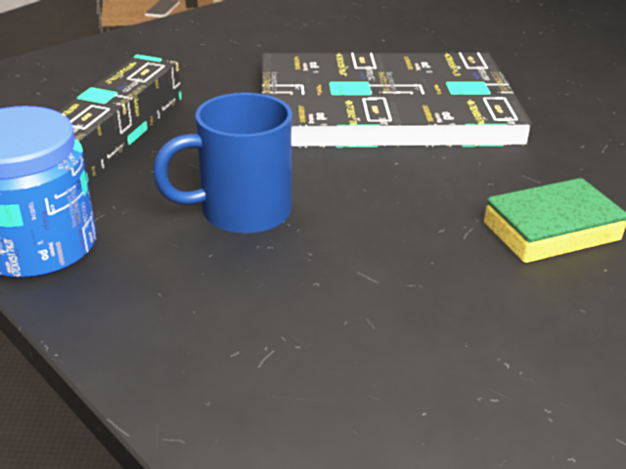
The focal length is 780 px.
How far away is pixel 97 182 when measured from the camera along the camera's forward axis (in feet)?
2.172

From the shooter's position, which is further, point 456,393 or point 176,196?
point 176,196

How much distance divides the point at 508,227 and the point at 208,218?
232 millimetres

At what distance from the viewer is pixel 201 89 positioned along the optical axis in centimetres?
81.6

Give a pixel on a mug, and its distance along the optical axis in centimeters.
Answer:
[237,162], 57.0 centimeters

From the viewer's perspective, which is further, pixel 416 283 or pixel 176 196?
pixel 176 196

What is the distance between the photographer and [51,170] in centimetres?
51.9

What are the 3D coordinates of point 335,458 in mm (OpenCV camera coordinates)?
(12, 124, 432)

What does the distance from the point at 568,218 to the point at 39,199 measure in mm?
382

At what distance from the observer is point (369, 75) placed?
799 millimetres

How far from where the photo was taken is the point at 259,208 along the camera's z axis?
1.954 feet

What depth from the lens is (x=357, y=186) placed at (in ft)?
2.185

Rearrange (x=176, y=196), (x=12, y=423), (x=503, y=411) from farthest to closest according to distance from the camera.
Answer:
(x=12, y=423) > (x=176, y=196) > (x=503, y=411)

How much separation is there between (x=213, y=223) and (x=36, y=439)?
1015 mm

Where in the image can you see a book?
[395,99]

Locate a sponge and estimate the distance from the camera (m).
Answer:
(554,219), 0.587 m

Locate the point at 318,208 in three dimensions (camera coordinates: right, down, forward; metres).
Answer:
(0.004, -0.021, 0.636)

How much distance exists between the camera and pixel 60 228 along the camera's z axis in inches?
21.22

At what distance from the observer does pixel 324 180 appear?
673 millimetres

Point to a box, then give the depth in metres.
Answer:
[121,108], 0.689 metres

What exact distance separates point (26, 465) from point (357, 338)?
42.99 inches
